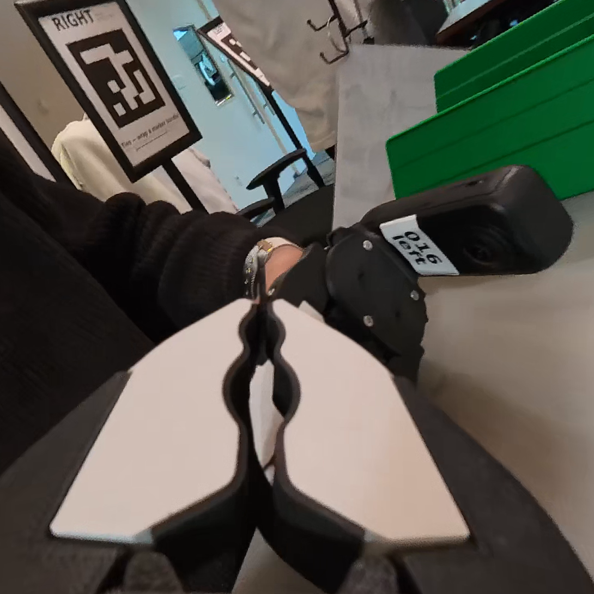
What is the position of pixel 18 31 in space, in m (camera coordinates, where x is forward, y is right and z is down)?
(3.541, -2.249, -2.101)

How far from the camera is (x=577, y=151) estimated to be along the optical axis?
0.325 metres

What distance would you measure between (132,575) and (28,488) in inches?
0.97

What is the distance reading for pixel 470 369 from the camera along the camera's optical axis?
0.828 ft

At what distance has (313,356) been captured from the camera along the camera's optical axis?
10.3 cm

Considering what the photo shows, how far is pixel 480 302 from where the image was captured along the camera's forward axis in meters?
0.300

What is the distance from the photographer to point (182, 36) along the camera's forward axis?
446.0cm

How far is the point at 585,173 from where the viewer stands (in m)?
0.334

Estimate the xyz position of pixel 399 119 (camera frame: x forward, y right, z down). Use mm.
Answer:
(709, 153, -264)

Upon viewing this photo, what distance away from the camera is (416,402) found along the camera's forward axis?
0.298 ft

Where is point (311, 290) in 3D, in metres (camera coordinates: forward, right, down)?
(0.214, 0.006, -0.001)

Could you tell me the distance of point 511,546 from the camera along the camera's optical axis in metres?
0.064

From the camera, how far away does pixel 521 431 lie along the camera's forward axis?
203mm
